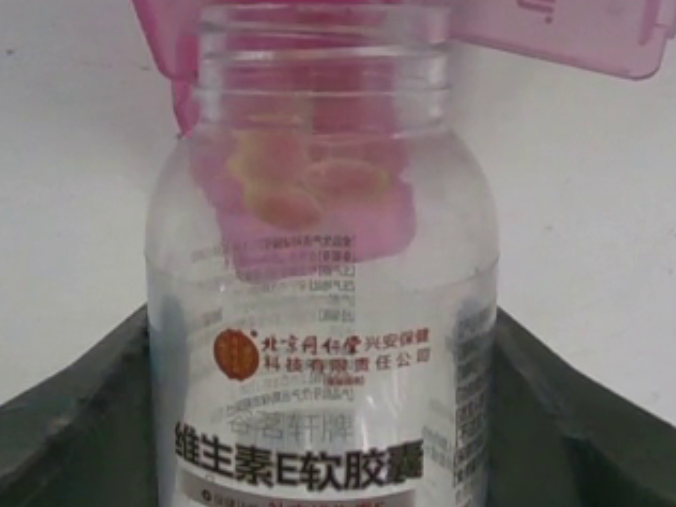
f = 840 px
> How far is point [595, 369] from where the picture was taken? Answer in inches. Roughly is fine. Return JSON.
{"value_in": 11}
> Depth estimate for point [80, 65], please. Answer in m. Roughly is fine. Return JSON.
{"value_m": 0.15}
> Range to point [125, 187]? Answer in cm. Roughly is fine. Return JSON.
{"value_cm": 18}
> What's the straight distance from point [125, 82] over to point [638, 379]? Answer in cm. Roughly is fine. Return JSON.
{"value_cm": 23}
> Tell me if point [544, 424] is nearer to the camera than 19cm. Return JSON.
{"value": true}
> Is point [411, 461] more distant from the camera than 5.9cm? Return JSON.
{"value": true}
